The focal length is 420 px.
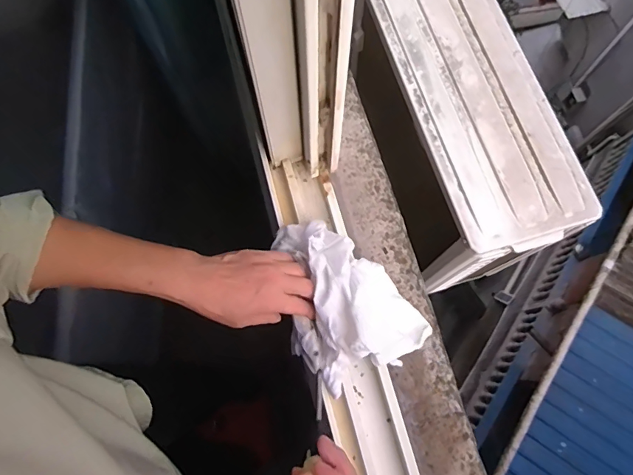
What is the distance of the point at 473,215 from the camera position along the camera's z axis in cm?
75.8

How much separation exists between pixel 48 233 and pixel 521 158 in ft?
2.476

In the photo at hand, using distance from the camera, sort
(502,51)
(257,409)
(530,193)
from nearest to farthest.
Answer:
(530,193), (502,51), (257,409)

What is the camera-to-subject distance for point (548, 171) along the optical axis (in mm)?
768

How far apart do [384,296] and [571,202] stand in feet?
1.553

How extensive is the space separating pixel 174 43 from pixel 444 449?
3.868 feet

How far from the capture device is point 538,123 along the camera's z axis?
0.806 metres

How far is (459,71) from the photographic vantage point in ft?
2.766

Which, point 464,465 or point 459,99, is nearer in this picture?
point 464,465

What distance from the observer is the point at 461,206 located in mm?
761

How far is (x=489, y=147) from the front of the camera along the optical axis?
79.5cm

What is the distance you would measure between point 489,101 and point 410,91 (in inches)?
6.04

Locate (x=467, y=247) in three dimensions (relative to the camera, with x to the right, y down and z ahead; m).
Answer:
(0.273, 0.018, 0.762)

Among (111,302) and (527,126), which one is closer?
(527,126)

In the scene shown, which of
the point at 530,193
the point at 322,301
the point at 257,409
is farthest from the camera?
the point at 257,409

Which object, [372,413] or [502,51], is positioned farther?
[502,51]

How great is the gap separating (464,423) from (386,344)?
0.143 metres

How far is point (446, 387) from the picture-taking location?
20.28 inches

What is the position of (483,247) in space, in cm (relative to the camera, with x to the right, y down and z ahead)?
(29.8, 1.8, 75.1)

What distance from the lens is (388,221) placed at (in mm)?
568

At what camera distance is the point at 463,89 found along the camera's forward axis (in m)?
0.832

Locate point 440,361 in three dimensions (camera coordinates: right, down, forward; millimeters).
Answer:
(153, 153, 523)

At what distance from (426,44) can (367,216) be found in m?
0.505
